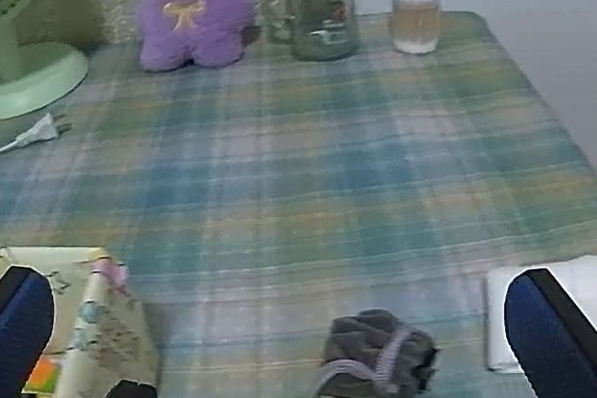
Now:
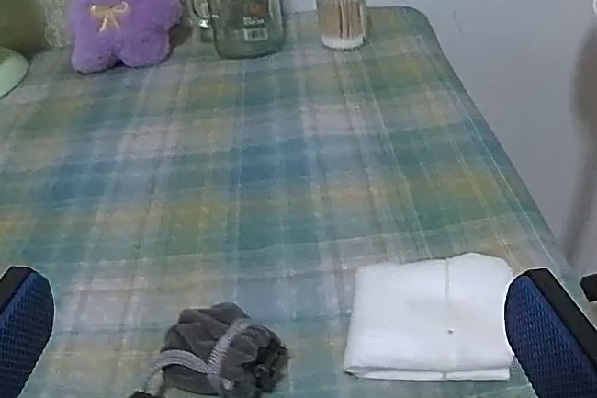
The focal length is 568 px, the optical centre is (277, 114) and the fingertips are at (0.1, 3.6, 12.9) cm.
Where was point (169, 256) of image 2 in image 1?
[292, 264]
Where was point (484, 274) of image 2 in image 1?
out of view
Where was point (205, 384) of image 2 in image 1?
[369, 390]
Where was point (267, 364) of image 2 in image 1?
[430, 367]
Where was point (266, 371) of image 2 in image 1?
[428, 374]
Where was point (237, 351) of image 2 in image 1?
[405, 357]
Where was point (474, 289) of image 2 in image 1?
out of view
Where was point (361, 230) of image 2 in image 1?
[475, 234]
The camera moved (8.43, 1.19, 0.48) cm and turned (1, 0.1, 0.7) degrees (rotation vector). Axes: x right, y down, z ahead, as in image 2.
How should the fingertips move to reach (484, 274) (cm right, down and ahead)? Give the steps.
Match in image 1: out of view, so can't triangulate
Depth by eye: about 28.5 cm
Right of the camera: about 11.3 cm
Down from the camera: about 8.7 cm
Offset = (right, down, depth) - fingertips = (11.3, 8.7, 28.5) - (0.1, 3.6, 12.9) = (11.2, 5.1, 15.6) cm
If I closed now, would that point be between the fingertips? no
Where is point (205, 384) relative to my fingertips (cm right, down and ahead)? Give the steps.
Match in image 1: (369, 390)
Lens distortion: too large to triangulate
Depth by eye: about 26.8 cm
Right of the camera: about -3.7 cm
Down from the camera: about 13.9 cm
Offset = (right, down, depth) - fingertips = (-3.7, 13.9, 26.8) - (0.1, 3.6, 12.9) = (-3.8, 10.3, 13.9) cm
If I closed now, would that point be between the fingertips? no
